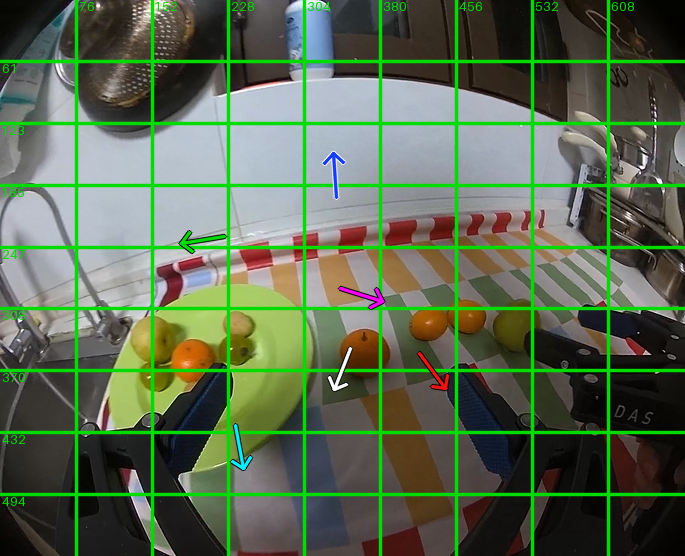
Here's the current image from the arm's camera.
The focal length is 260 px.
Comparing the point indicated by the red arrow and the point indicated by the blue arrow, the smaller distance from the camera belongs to the point indicated by the red arrow.
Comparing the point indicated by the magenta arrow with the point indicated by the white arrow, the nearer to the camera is the point indicated by the white arrow.
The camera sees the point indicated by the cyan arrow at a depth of 14.7cm.
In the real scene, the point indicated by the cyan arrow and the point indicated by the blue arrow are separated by 35.3cm, point to point.
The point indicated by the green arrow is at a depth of 33.2cm.
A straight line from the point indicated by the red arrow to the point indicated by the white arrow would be 9.1cm long.
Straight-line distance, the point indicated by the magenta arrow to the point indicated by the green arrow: 29.4cm.
